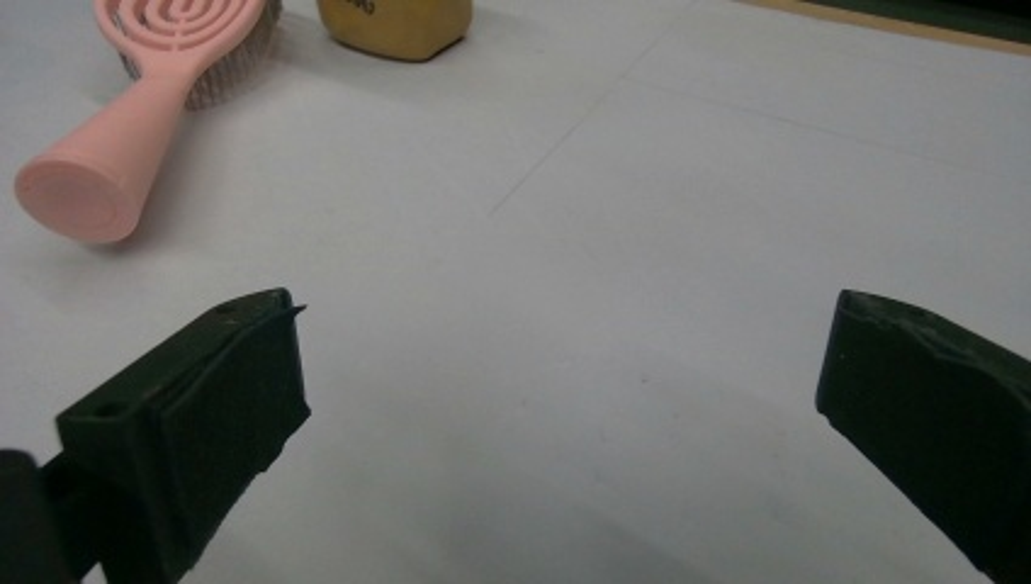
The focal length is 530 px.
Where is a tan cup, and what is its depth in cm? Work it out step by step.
Location: (399, 30)
Edge pixels: (329, 30), (465, 30)
Apparent span = 465 − 329 = 136 px
Physical span ≈ 7.4 cm
Distance from the camera = focal length × physical span ÷ apparent span = 530 × 7.4 ÷ 136 = 28.8 cm
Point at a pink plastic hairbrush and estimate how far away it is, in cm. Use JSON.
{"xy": [190, 42], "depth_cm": 23.2}
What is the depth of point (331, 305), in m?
0.17
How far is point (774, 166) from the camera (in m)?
0.22
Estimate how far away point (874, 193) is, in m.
0.21
